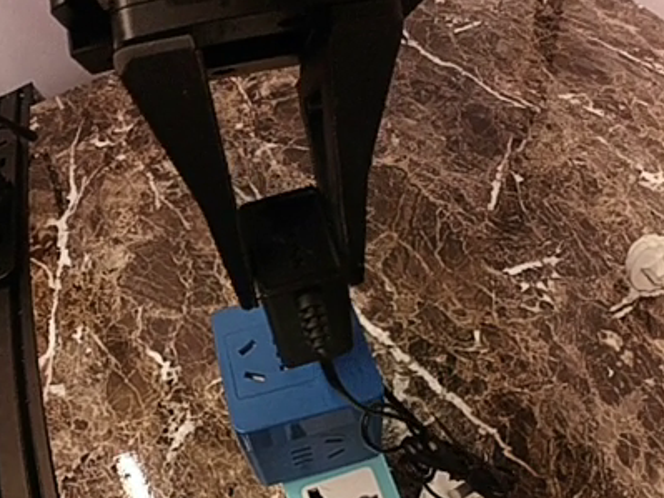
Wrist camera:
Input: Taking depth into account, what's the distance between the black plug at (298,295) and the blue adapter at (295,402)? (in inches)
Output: approx. 2.4 inches
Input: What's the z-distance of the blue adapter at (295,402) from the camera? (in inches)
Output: approx. 8.0 inches
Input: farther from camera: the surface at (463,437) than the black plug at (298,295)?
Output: yep
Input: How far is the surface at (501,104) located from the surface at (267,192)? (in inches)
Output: approx. 8.4 inches
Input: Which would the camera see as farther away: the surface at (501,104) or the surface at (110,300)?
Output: the surface at (501,104)
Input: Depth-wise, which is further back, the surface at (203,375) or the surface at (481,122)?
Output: the surface at (481,122)
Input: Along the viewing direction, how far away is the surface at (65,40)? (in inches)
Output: approx. 22.8 inches
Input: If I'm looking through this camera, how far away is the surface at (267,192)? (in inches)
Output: approx. 16.4 inches
